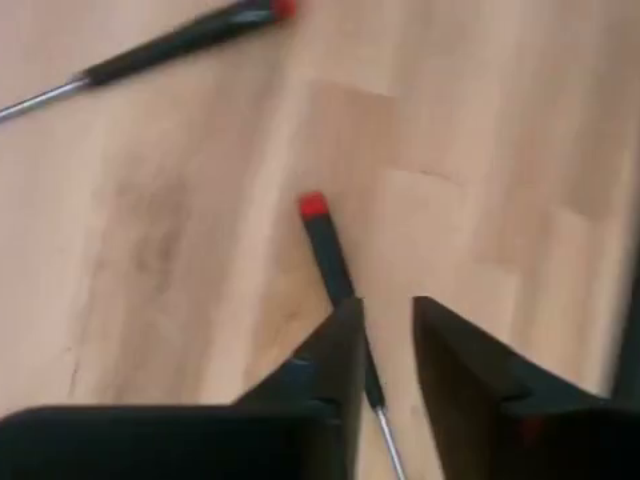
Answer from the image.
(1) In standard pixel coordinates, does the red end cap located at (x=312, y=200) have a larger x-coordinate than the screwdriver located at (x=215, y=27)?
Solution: yes
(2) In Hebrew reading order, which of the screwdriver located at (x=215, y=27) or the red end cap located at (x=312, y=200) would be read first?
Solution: the red end cap
